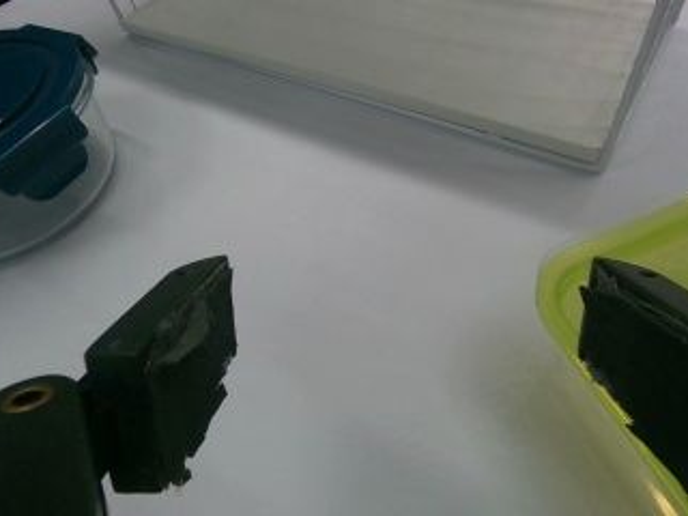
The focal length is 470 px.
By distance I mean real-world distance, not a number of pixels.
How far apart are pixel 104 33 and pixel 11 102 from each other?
0.740 feet

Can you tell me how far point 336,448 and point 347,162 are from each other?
0.524 ft

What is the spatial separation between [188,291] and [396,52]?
279 millimetres

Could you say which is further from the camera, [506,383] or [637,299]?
[506,383]

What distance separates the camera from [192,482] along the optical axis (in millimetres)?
183

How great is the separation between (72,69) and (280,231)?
0.437 ft

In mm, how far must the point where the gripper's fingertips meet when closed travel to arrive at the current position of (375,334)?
99

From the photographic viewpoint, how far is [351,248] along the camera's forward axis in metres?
0.237

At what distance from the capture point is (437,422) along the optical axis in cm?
18.0

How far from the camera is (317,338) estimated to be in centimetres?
21.1

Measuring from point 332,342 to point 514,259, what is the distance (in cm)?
9.4

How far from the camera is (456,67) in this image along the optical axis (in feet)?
0.956

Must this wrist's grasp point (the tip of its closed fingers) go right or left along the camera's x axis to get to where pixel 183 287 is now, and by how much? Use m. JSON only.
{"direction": "left", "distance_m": 0.042}

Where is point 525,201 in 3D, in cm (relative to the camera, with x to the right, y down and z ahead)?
(9.4, -2.9, 23.6)

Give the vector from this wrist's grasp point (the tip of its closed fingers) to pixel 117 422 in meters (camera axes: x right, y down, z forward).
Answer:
(-0.046, 0.017, -0.045)

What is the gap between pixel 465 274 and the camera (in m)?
0.217

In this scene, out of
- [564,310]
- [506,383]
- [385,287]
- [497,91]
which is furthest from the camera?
[497,91]

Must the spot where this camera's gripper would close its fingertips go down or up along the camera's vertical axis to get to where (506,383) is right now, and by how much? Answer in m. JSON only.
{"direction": "down", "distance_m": 0.044}

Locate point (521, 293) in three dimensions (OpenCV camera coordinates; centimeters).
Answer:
(8.0, 1.6, 20.6)

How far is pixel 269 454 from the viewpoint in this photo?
184 mm

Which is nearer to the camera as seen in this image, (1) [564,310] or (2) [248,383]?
(1) [564,310]

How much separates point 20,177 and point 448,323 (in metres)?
0.208

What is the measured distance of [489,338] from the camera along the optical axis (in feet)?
0.646

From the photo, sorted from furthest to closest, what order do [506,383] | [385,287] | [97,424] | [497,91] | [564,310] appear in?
[497,91] > [385,287] > [506,383] > [564,310] > [97,424]

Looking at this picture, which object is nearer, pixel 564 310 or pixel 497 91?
pixel 564 310

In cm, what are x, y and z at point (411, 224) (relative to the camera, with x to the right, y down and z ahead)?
(3.5, -1.7, 23.9)

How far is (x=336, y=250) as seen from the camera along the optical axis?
238 millimetres
